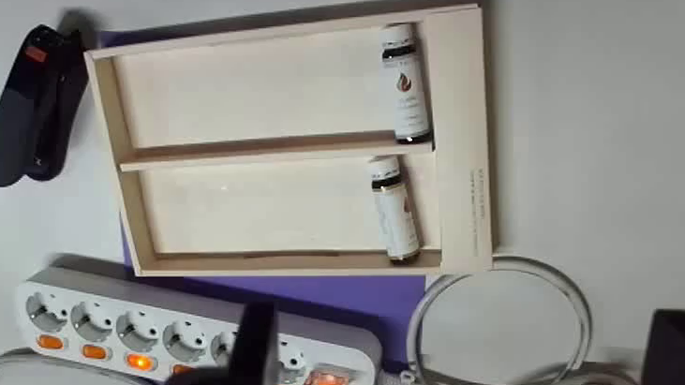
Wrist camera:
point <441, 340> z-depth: 55.1 centimeters
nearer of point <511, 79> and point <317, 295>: Point <511, 79>
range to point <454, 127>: 47.7 centimeters
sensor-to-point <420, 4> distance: 48.7 centimeters
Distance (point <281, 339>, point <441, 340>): 13.0 centimeters
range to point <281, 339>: 54.2 centimeters
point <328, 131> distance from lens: 52.1 centimeters
